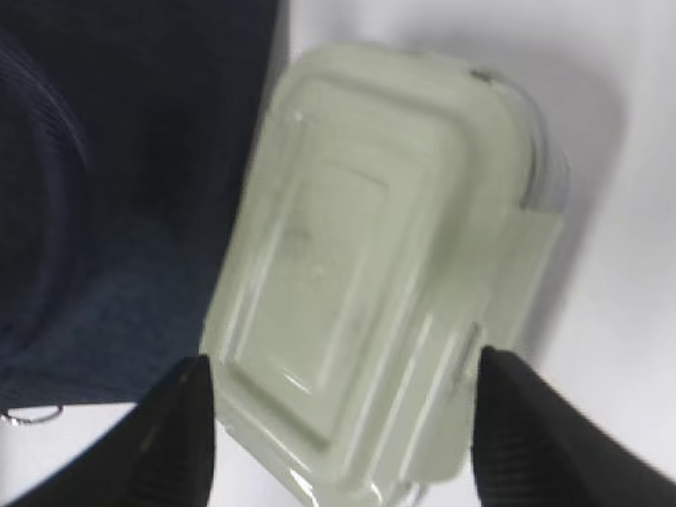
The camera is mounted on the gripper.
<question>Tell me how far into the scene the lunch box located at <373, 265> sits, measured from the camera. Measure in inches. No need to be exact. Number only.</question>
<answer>7</answer>
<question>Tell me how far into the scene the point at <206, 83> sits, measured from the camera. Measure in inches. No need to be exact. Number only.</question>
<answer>11</answer>
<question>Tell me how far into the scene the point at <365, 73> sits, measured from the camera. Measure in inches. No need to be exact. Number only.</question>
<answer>7</answer>
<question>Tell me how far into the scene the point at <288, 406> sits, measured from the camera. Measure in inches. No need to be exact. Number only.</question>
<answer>8</answer>
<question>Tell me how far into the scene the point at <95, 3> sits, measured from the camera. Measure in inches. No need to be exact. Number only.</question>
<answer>9</answer>
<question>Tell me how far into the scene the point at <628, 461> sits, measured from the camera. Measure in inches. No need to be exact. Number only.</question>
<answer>3</answer>
